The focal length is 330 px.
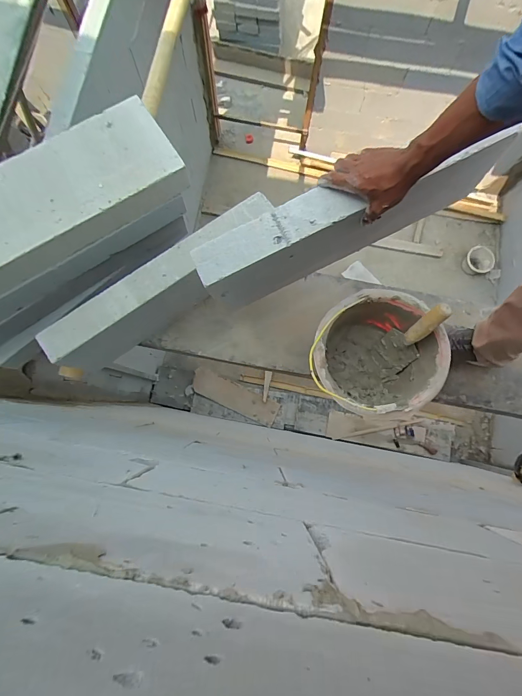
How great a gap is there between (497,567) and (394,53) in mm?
2752

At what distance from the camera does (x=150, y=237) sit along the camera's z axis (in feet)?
2.710

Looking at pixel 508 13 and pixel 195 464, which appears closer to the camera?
pixel 195 464

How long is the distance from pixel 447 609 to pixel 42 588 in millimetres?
296

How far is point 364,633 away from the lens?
21.6 cm

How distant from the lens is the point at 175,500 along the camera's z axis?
0.407 m

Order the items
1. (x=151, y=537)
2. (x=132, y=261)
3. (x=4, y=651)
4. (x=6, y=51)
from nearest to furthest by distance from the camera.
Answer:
(x=4, y=651) → (x=151, y=537) → (x=132, y=261) → (x=6, y=51)

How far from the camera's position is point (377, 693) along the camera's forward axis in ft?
0.550

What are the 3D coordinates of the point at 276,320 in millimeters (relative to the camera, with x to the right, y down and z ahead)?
(45, -78, 942)

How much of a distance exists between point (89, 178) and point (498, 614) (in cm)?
87.1

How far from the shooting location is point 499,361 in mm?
829

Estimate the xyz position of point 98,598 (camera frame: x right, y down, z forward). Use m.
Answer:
(-0.098, 0.151, 0.199)

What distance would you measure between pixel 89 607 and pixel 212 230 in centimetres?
70.5

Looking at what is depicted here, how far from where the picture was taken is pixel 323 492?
24.62 inches

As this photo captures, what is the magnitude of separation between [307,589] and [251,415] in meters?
2.248

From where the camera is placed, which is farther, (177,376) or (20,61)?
(177,376)

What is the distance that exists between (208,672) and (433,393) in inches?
26.98

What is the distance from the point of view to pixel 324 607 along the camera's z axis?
234 millimetres

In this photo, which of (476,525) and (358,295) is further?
(358,295)

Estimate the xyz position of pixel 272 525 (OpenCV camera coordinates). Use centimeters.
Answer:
(1.3, 20.8, 38.8)

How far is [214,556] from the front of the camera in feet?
0.915

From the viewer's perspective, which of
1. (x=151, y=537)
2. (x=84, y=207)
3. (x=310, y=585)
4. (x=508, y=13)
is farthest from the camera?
(x=508, y=13)

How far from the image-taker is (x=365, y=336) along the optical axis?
2.915ft
